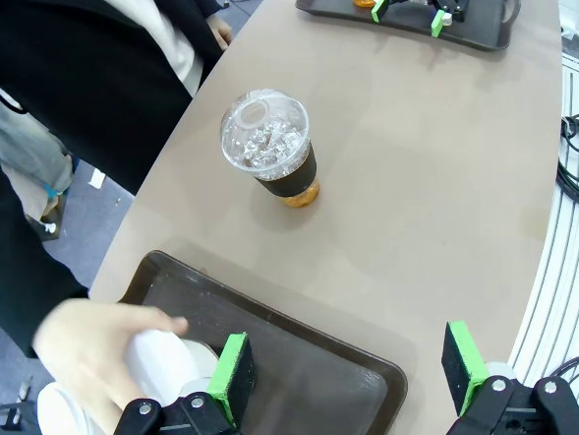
> Tell me how far into the scene the surface at (54, 312) sits, measured from the camera. Measure in m. Format: JSON
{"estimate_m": 0.250}
> Range to the tray at (305, 379), in m? Format: JSON
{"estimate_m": 0.393}
> Which sits further from the lens, the surface at (511, 74) or the surface at (396, 422)? Format: JSON
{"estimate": "surface at (511, 74)"}
> How far off is the surface at (181, 7) from whoever took this picture, in m? Format: JSON
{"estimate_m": 0.523}
> What is the depth value of the surface at (93, 96), in m? Format: JSON
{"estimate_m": 0.483}
